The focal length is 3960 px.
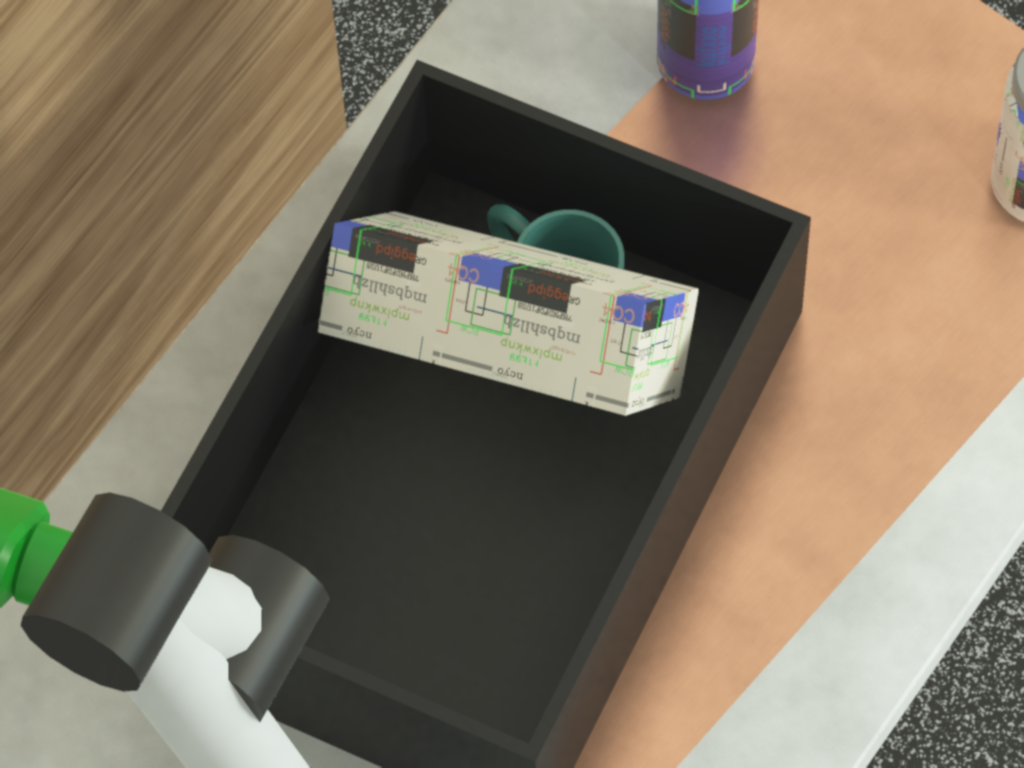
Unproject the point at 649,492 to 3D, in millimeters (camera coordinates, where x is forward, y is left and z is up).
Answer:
(2392, -83, -66)

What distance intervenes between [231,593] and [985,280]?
667 mm

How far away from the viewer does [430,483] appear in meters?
2.398

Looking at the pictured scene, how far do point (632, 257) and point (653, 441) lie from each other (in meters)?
0.128

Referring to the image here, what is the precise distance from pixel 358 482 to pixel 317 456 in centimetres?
3.1

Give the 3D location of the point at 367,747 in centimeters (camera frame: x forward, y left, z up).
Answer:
(230.0, 8.4, -21.1)

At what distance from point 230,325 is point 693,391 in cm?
29.0

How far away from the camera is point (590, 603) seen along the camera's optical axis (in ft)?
7.742

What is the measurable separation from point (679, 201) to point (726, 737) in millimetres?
323

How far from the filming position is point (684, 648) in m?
2.349

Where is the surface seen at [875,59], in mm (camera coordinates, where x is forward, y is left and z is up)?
(2529, -232, 207)

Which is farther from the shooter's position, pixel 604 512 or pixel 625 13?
pixel 625 13

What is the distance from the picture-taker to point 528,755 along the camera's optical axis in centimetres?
219.2

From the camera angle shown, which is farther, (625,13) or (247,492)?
(625,13)

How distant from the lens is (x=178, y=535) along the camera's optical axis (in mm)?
1909

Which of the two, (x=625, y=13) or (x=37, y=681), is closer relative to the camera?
(x=37, y=681)

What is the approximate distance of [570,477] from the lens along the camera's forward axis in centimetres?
239.8

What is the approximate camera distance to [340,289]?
92.22 inches

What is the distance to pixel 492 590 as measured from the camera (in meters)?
2.365

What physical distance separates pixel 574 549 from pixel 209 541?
0.717 ft

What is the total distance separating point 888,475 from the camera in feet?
7.864
